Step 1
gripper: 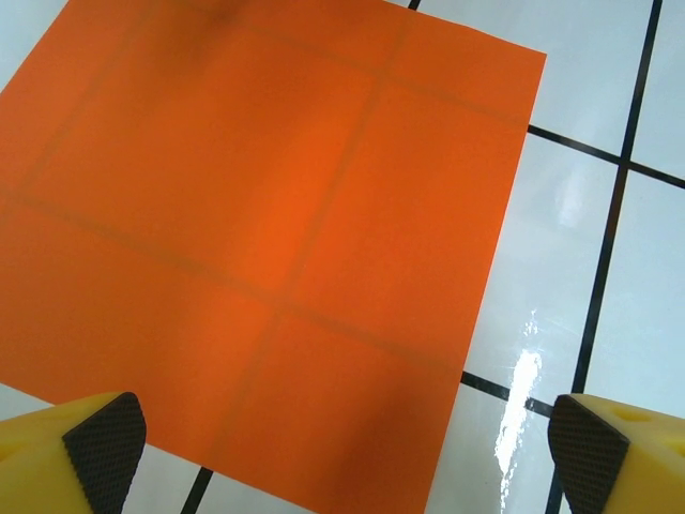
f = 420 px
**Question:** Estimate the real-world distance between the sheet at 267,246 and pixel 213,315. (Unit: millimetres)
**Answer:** I'd say 29 mm.

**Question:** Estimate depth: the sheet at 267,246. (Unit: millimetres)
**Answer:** 146 mm, roughly.

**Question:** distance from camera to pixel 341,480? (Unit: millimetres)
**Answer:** Looks like 125 mm.

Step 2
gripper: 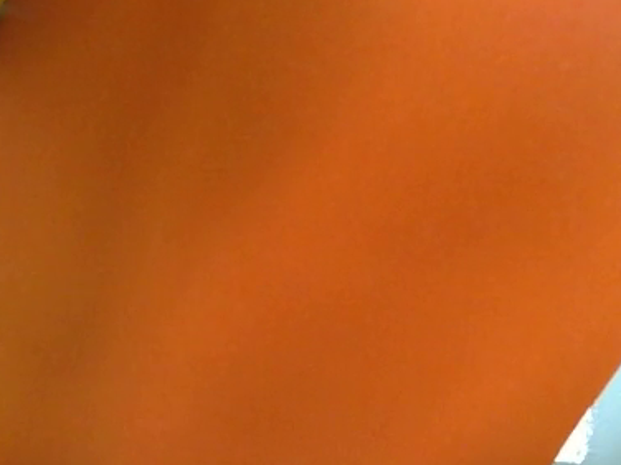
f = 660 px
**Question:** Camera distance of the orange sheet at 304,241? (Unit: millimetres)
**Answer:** Estimated at 107 mm.

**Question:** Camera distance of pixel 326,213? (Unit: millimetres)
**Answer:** 108 mm, roughly.

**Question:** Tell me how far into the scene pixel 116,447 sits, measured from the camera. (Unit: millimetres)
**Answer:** The depth is 97 mm.

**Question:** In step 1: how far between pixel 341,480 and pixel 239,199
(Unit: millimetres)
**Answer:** They're about 98 mm apart.

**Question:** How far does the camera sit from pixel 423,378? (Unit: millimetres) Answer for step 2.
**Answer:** About 103 mm.

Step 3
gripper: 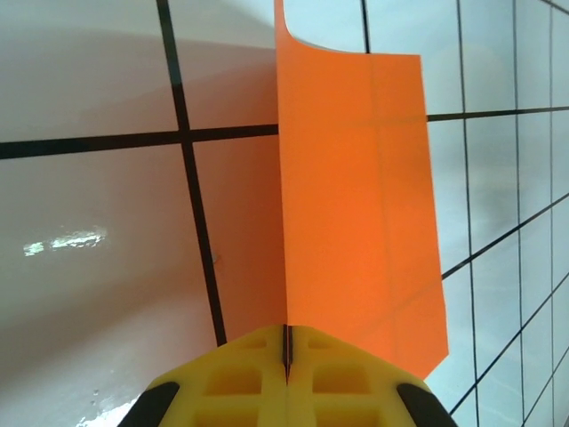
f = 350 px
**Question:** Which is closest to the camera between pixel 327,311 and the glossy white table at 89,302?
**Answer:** Should be the glossy white table at 89,302.

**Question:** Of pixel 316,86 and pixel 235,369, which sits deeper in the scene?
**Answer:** The farther one is pixel 316,86.

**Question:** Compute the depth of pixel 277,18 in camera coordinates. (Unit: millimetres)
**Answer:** 133 mm from the camera.

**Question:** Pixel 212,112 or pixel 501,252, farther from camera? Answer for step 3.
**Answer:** My answer is pixel 501,252.

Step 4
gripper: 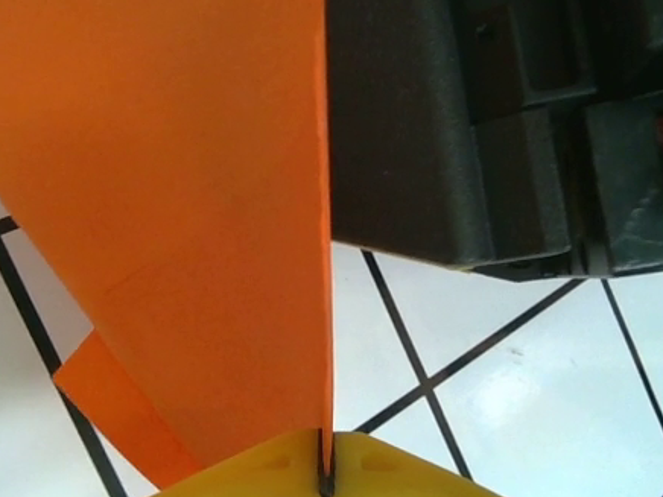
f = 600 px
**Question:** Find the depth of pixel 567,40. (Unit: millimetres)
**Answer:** Around 87 mm.

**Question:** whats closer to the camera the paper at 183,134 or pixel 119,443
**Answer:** The paper at 183,134 is the nearer one.

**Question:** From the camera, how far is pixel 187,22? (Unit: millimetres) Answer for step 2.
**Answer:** It's 114 mm away.

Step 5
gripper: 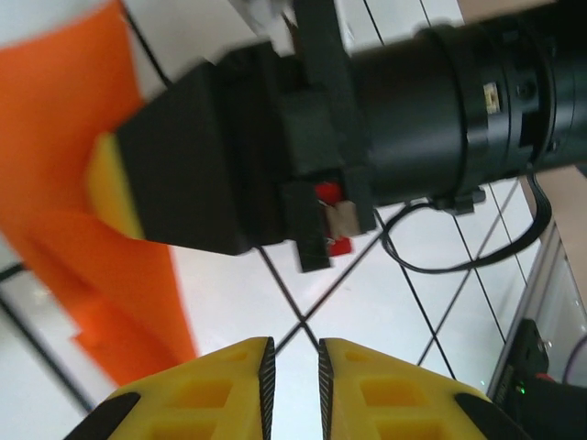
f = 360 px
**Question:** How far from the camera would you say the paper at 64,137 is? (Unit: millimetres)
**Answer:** Roughly 139 mm from the viewpoint.

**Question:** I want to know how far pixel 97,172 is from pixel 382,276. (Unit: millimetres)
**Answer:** I'd say 193 mm.

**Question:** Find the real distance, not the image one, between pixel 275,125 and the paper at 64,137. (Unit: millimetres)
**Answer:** That's roughly 88 mm.

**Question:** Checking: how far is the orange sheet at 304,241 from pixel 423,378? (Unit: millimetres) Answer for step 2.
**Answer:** 29 mm

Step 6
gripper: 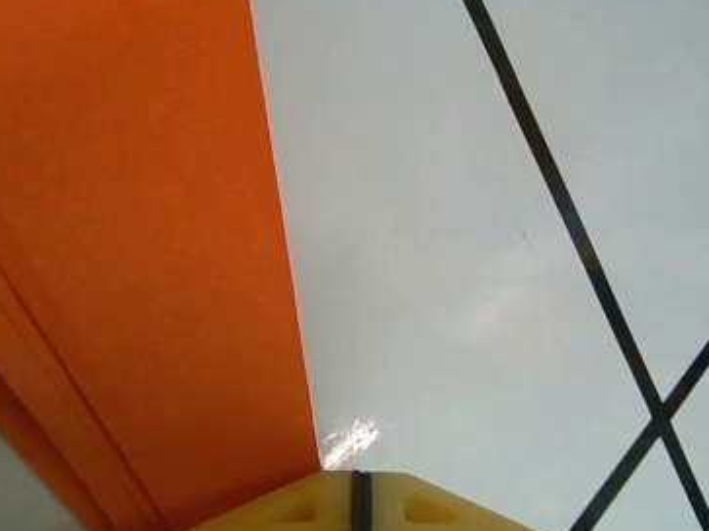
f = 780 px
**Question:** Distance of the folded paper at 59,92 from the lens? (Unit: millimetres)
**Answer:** Roughly 75 mm.

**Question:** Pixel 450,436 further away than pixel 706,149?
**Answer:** nope

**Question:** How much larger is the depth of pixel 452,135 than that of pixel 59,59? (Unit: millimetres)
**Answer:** Just about 37 mm.

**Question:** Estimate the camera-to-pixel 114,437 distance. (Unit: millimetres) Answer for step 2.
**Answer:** Estimated at 98 mm.

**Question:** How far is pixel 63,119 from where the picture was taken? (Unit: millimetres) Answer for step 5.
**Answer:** Pixel 63,119 sits about 139 mm away.

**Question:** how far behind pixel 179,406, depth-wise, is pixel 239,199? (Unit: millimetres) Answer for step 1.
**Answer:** Just about 21 mm.

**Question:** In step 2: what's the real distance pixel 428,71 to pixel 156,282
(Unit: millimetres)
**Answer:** I'd say 59 mm.

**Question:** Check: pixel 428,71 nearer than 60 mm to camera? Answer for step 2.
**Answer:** nope

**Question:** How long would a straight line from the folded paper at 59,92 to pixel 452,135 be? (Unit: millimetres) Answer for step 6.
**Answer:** Close to 57 mm.

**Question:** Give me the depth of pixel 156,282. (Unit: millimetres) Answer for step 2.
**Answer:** Roughly 104 mm from the viewpoint.

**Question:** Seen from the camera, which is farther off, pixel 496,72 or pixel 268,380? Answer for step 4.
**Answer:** I think pixel 268,380.

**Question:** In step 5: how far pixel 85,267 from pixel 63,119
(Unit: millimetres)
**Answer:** They're about 58 mm apart.

